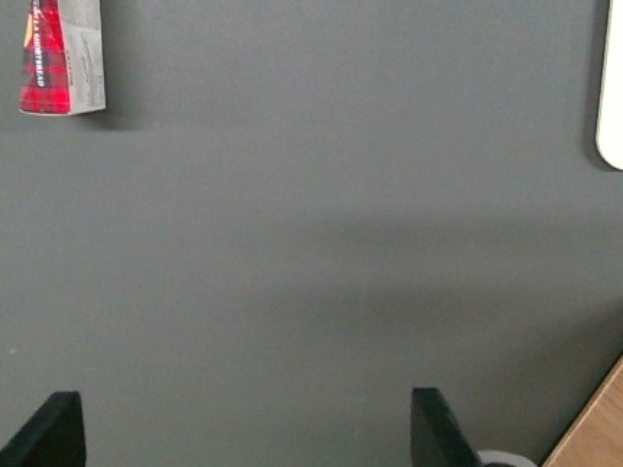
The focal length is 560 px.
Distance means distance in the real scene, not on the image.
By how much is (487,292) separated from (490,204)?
94 mm

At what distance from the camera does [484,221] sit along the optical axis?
57.1 cm

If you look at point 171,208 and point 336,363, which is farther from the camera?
point 336,363

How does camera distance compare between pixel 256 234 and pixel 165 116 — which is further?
pixel 256 234

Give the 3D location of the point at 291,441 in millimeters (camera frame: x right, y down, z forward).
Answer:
(-23, 232, 631)

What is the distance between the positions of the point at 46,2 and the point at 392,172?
1.103 feet

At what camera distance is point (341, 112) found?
53.7cm

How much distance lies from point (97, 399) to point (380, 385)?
31.0 cm

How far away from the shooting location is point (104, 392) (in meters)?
0.61

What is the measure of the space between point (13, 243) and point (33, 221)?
33 mm

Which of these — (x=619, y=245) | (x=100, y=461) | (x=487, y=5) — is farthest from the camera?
(x=100, y=461)

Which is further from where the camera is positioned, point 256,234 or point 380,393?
point 380,393

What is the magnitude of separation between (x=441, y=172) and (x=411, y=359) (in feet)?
0.66

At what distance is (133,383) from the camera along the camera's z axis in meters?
0.61

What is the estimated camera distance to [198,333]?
23.33 inches

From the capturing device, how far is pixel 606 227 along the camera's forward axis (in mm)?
577

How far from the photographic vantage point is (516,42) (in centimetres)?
52.5

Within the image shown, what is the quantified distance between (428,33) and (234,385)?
40.9 centimetres

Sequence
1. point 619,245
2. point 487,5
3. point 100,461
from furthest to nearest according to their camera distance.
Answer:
point 100,461
point 619,245
point 487,5

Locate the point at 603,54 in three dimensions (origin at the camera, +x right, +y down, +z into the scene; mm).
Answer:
(273, -168, 530)

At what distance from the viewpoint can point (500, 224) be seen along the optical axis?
0.57 meters

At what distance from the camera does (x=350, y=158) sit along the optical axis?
1.800 ft

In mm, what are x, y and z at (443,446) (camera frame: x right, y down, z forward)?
(27, 45, 120)
